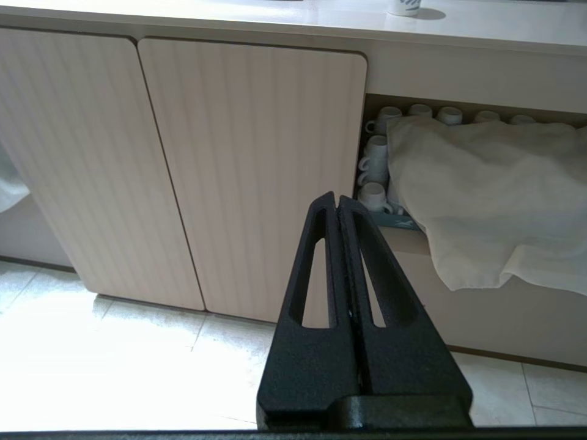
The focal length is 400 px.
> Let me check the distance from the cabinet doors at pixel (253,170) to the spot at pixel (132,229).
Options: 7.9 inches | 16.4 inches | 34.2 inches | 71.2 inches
16.4 inches
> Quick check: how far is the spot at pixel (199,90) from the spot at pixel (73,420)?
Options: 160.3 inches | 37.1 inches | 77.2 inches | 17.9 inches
37.1 inches
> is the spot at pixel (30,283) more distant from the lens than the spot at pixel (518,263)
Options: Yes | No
Yes
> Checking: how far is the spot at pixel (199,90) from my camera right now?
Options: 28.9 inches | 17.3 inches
28.9 inches
